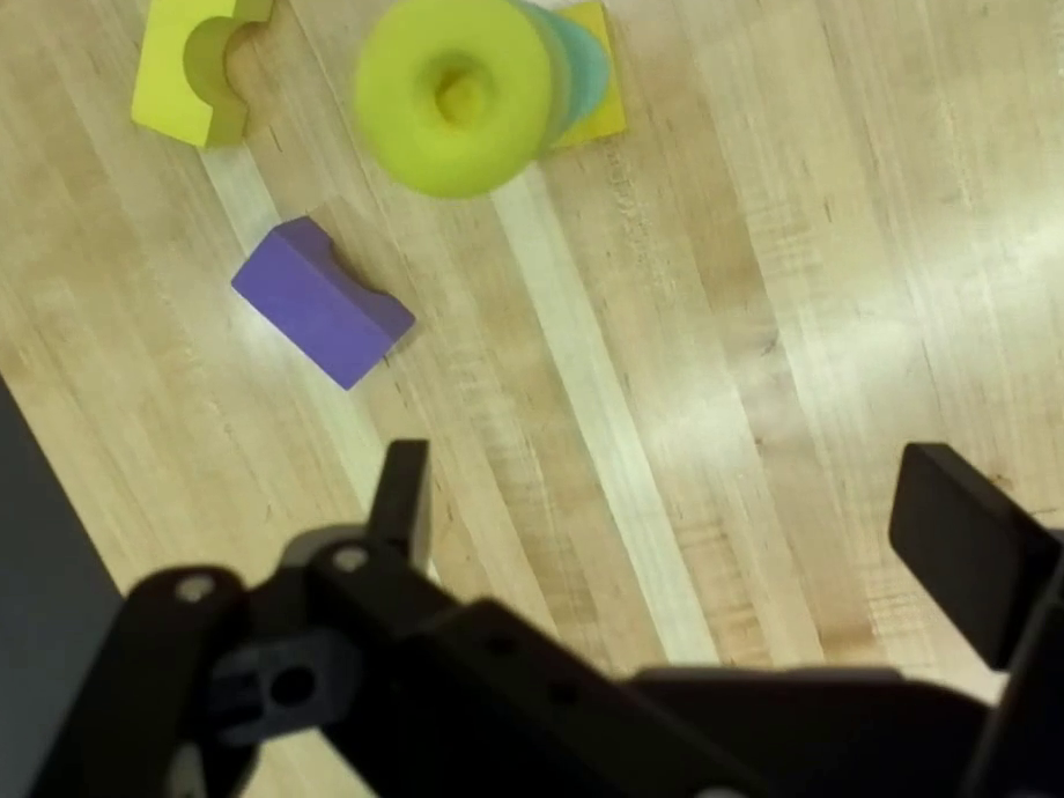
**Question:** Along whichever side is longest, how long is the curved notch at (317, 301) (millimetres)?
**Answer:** 76 mm.

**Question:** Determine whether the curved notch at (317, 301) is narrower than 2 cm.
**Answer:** No.

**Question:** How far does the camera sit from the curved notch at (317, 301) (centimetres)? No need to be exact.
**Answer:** 39 cm.

